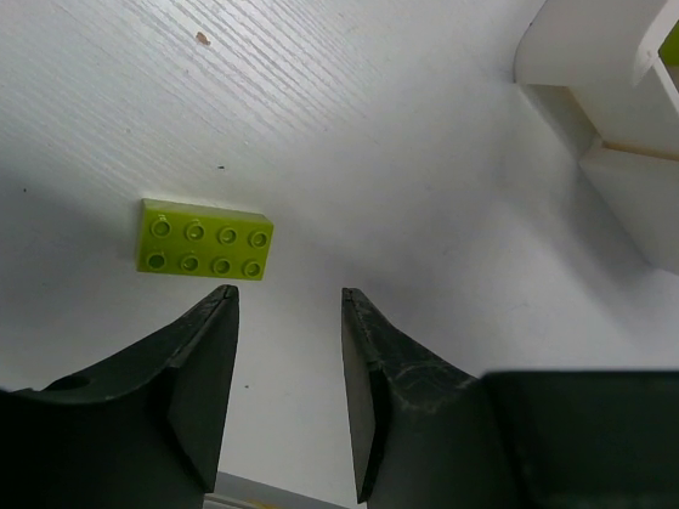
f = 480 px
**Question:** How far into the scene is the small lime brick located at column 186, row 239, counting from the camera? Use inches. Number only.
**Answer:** 8.9

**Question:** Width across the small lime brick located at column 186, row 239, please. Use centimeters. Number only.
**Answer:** 3.3

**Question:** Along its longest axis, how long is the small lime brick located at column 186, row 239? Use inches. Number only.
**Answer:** 2.5

